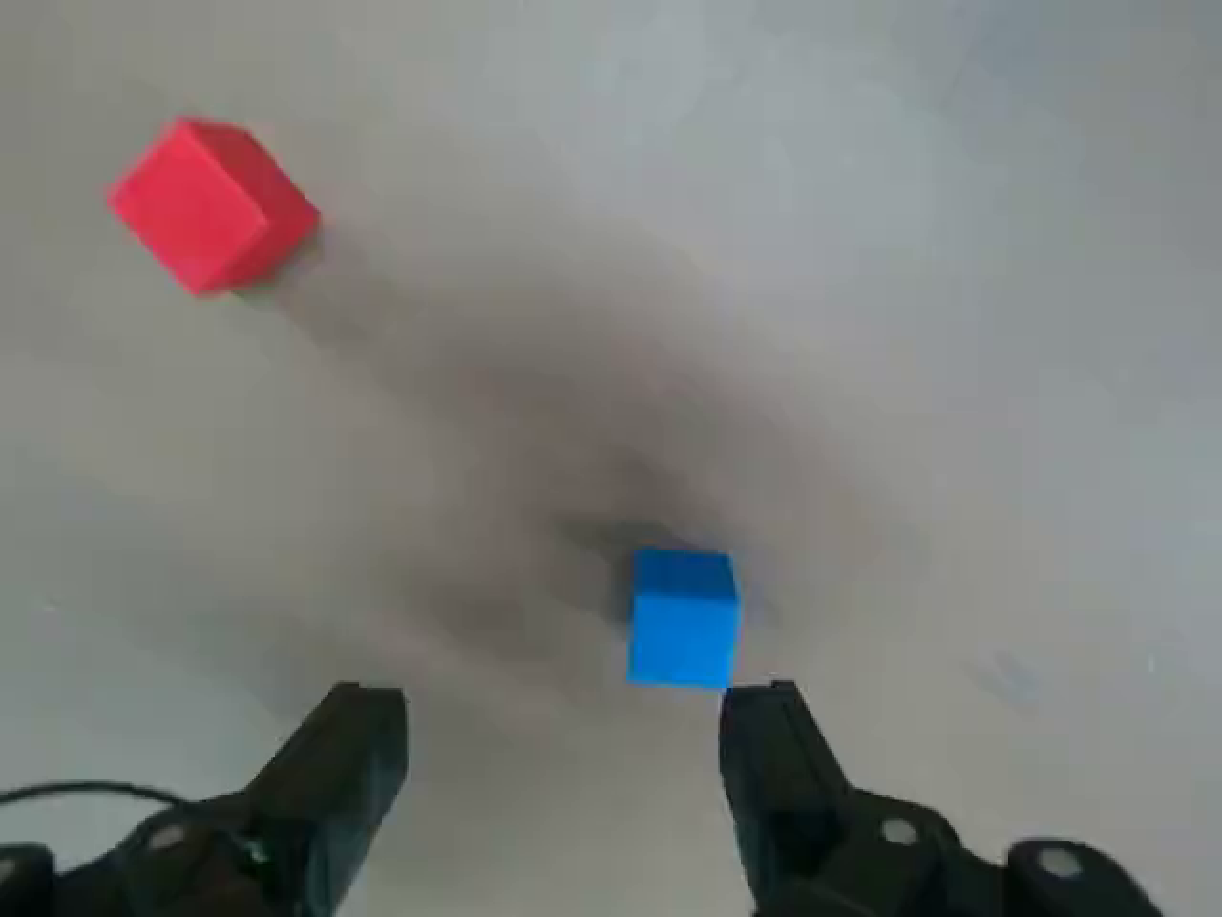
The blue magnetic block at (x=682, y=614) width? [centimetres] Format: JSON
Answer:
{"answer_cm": 3.7}
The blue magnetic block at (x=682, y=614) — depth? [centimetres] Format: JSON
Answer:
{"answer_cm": 24.5}
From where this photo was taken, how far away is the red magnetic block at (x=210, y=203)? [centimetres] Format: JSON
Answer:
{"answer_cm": 20.2}
